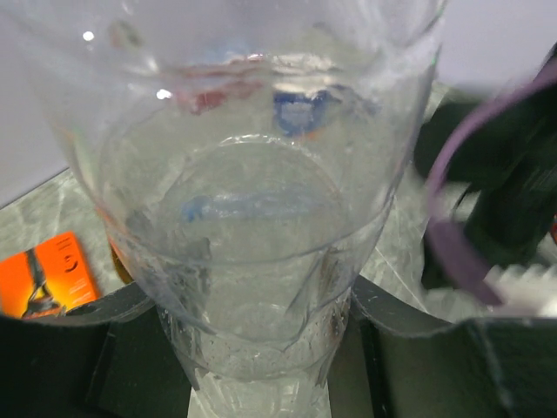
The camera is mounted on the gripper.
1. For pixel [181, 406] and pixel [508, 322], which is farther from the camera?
pixel [181, 406]
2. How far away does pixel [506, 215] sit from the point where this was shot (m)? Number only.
0.265
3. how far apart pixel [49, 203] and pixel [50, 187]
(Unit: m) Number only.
0.033
